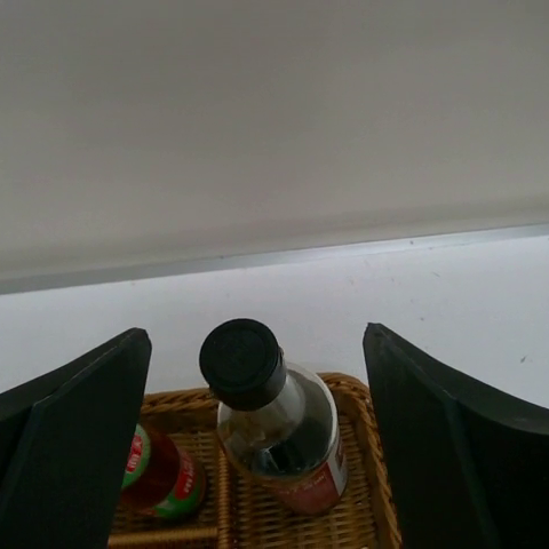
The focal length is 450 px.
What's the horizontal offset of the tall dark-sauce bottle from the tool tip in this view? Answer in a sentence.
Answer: The left/right gap between the gripper fingers and the tall dark-sauce bottle measures 1.0 cm right.
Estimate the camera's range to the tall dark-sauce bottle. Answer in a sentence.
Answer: The tall dark-sauce bottle is at a depth of 22.2 cm.
